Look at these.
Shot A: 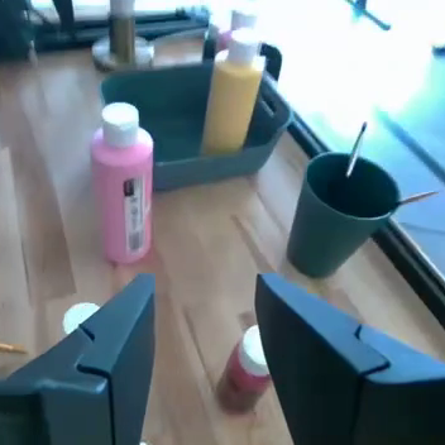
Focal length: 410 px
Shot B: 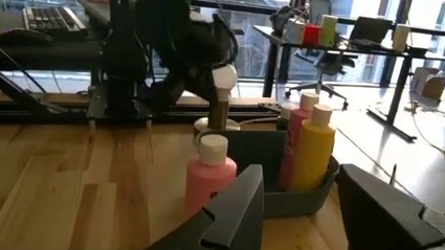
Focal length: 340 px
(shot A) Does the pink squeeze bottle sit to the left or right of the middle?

left

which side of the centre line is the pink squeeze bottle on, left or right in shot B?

right

